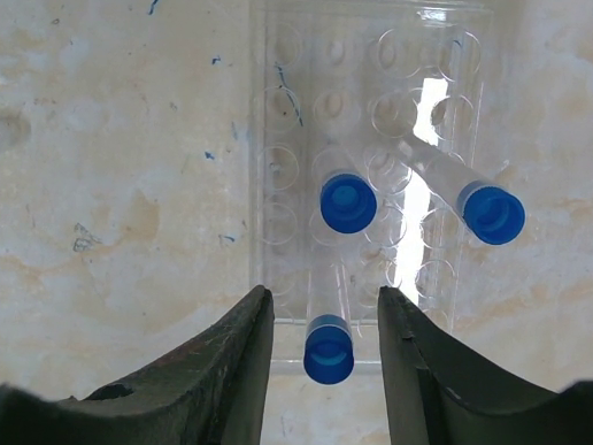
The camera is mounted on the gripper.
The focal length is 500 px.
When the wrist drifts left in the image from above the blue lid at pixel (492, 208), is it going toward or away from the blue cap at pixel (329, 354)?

toward

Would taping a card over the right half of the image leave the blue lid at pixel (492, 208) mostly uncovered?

no

